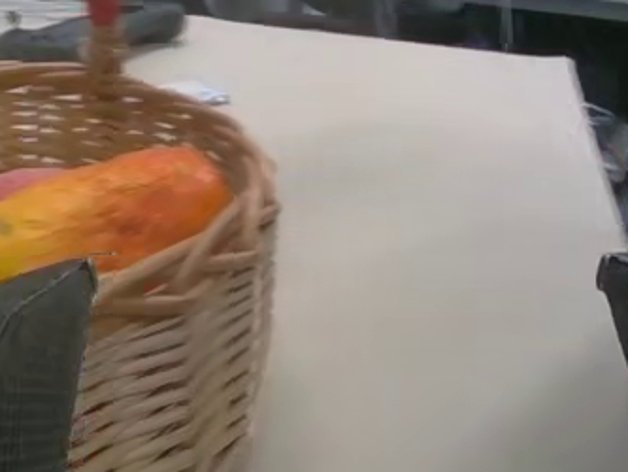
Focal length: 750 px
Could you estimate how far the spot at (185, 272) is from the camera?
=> 188 millimetres
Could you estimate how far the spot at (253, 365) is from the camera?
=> 242 millimetres
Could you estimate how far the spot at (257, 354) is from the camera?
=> 250 millimetres
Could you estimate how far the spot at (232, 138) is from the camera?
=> 269 millimetres
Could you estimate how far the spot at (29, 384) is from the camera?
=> 76 millimetres
